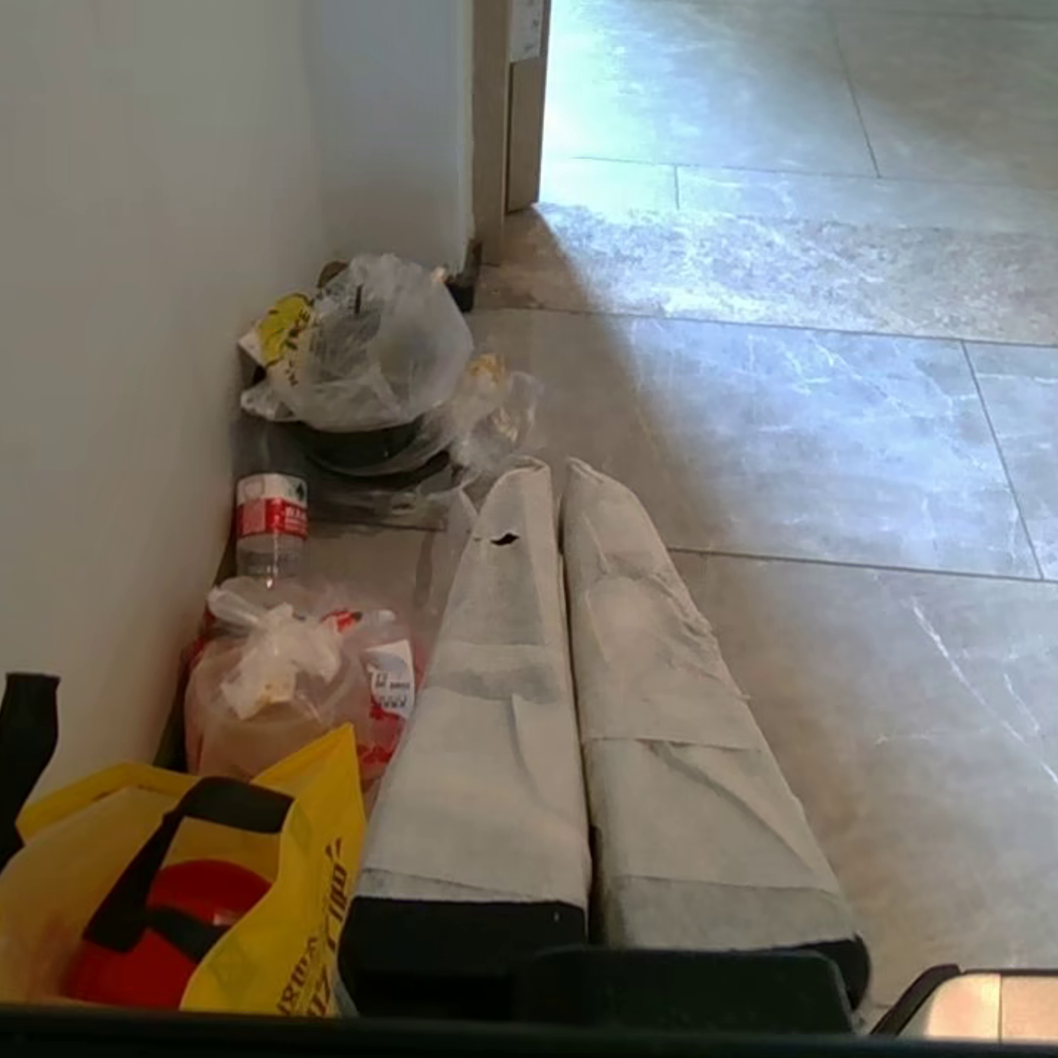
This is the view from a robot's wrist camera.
Estimate depth: the trash bag @ x=362, y=347.
about 33.6 inches
Looking at the trash bag @ x=362, y=347, how wide is it?
about 8.2 inches
